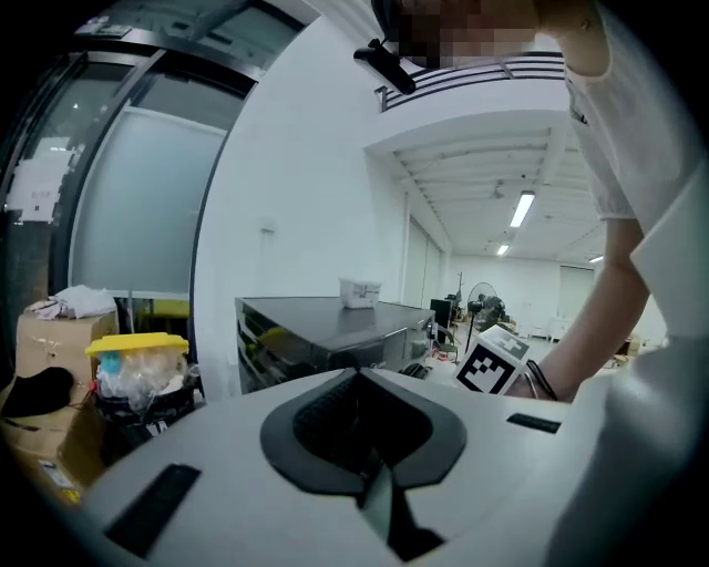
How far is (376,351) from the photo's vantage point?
0.880 feet

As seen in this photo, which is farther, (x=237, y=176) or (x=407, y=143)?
(x=407, y=143)

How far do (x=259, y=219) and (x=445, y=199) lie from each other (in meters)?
3.07

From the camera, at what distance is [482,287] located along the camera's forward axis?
7.137 feet

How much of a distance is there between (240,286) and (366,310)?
76.3cm

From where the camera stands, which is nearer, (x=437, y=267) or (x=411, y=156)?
(x=411, y=156)

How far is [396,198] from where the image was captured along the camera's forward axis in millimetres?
2146

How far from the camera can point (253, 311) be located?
0.38 m

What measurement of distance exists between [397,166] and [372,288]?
2180 mm

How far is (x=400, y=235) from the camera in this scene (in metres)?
2.32

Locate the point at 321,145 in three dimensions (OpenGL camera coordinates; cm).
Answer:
(-25.7, 114.6, -112.3)

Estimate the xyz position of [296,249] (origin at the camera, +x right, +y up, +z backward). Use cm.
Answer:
(-39.4, 24.3, -110.9)

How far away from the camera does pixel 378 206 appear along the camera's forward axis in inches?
71.38

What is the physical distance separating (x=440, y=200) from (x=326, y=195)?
8.253 feet

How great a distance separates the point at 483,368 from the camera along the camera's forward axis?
0.15 metres

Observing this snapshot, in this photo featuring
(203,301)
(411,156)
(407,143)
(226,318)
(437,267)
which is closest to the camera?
(203,301)

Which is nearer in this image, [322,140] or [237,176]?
[237,176]

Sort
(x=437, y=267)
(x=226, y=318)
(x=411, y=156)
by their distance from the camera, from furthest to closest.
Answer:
(x=437, y=267) > (x=411, y=156) > (x=226, y=318)

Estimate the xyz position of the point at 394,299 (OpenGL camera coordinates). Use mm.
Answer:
(608, -219, -2368)

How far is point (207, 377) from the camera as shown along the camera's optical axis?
2.283 feet

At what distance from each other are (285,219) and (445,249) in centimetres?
497.9

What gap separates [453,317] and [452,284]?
6.049ft

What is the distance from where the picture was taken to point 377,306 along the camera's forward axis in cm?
62.9
